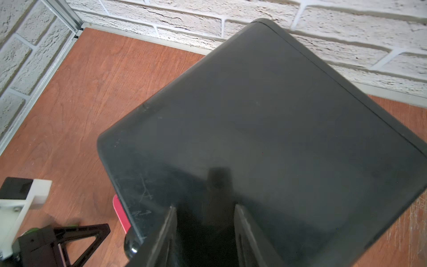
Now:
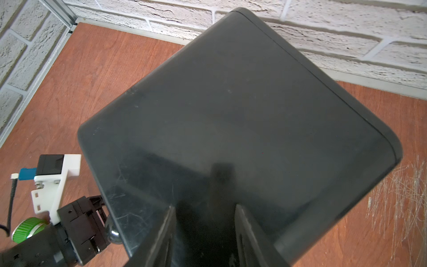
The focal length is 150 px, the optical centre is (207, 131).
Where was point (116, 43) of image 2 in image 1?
[123, 48]
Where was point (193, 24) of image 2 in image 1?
[202, 32]
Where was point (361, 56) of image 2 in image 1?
[370, 66]
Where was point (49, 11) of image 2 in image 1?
[55, 16]
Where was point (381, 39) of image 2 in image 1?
[390, 50]
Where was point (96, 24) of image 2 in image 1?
[103, 30]
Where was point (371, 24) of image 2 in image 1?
[381, 35]
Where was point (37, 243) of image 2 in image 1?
moved
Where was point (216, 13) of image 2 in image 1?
[226, 21]
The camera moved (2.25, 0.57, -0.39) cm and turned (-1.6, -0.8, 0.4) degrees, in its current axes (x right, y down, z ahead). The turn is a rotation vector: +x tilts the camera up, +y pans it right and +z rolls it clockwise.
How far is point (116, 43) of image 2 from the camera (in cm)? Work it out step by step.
Match in image 1: (123, 48)
Lens distortion: small, but non-square pixels can throw off triangulation
Depth ≈ 40.1 cm
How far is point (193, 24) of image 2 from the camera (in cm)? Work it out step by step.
Match in image 1: (202, 32)
Lens distortion: small, but non-square pixels can throw off triangulation
Depth ≈ 34.5 cm
